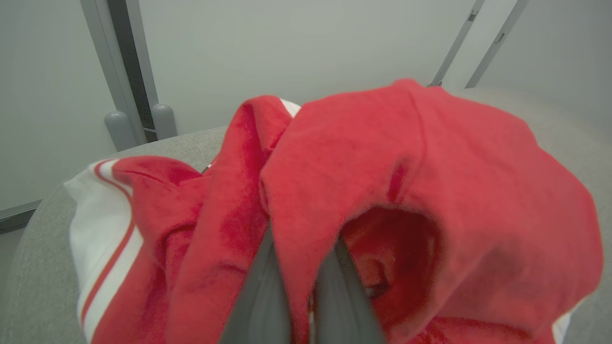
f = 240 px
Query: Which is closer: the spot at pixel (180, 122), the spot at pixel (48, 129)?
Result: The spot at pixel (48, 129).
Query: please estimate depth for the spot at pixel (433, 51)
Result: I'd estimate 0.829 m.
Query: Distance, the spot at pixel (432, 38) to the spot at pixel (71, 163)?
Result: Best guess: 1.044 m.
